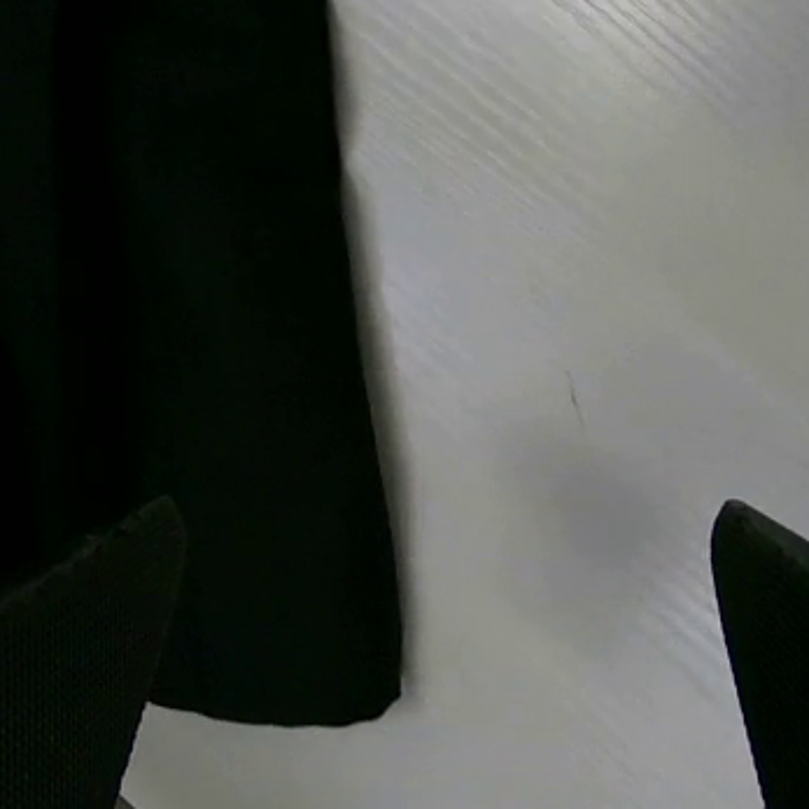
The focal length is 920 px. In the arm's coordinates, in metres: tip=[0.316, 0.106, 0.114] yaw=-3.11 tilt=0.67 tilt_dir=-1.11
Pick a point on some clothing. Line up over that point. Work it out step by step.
Clothing: pixel (31, 262)
Going straight down, the gripper lands at: (579, 379)
Gap right in the image ~ -0.165 m
Gap up in the image ~ 0.025 m
Image right, in the arm's axes = (cos(yaw), sin(yaw)) = (cos(-3.11), sin(-3.11)) = (-1.000, -0.032)
Image up, in the arm's axes = (-sin(yaw), cos(yaw)) = (0.032, -1.000)
Move = gap right * image right + gap up * image up = -0.165 * (-1.000, -0.032) + 0.025 * (0.032, -1.000) = (0.166, -0.020) m
New position = tip + move = (0.316, 0.106) + (0.166, -0.020) = (0.482, 0.086) m
Distance to move = sqrt(0.166**2 + (-0.020)**2) = 0.167 m
Lined up already (within 0.02 m)? 0.167 >= 0.02, so no
